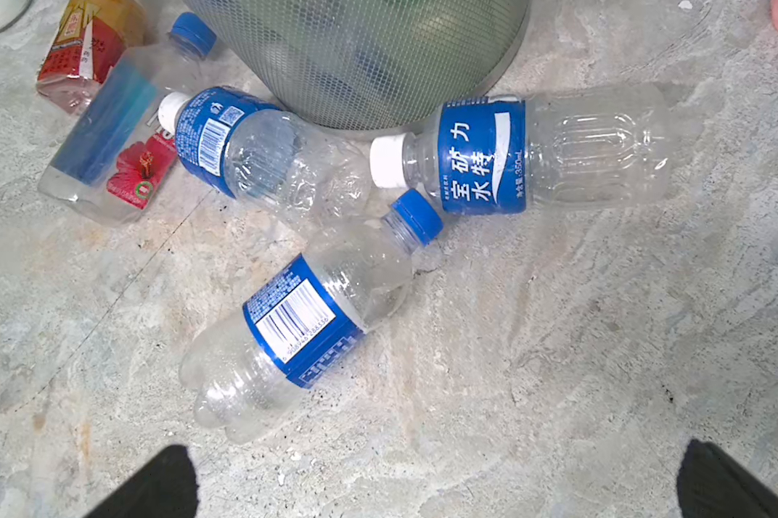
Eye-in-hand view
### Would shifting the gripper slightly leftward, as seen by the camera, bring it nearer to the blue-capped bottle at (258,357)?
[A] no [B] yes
B

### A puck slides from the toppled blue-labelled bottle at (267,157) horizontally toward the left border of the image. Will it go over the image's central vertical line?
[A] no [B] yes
A

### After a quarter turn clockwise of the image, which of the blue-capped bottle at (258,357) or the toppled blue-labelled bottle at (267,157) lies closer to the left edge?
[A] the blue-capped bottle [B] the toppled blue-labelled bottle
A

